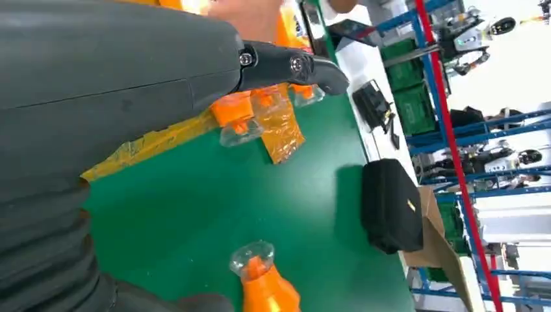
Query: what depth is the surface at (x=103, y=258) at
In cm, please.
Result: 26.2
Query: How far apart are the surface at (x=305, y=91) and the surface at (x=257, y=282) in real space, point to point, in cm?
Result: 36.0
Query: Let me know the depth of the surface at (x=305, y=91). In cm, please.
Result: 55.7
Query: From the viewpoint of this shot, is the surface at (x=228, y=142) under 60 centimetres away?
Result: yes
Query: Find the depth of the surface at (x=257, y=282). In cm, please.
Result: 37.1
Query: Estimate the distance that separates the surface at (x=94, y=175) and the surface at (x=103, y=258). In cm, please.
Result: 8.0
